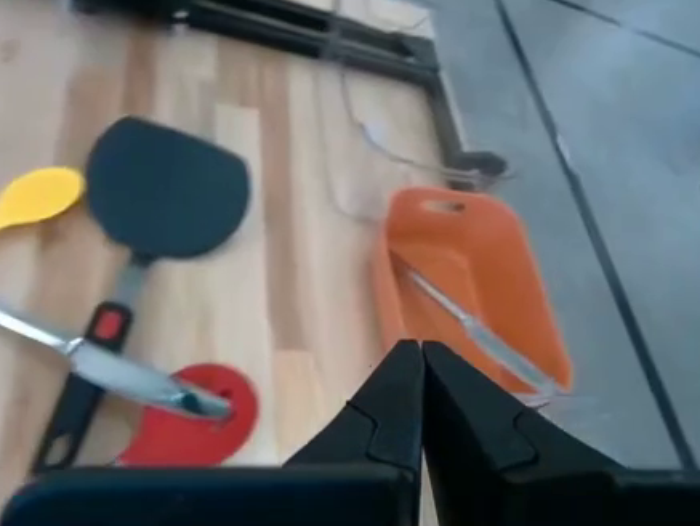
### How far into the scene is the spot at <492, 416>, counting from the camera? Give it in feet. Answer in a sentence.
Relative to the camera, the spot at <492, 416> sits at a depth of 0.2 ft.

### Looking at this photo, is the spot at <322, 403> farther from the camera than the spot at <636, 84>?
No

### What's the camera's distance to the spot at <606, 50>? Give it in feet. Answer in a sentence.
In this image, the depth of the spot at <606, 50> is roughly 10.4 ft.

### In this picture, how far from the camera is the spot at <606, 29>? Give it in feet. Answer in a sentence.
The spot at <606, 29> is at a depth of 10.9 ft.

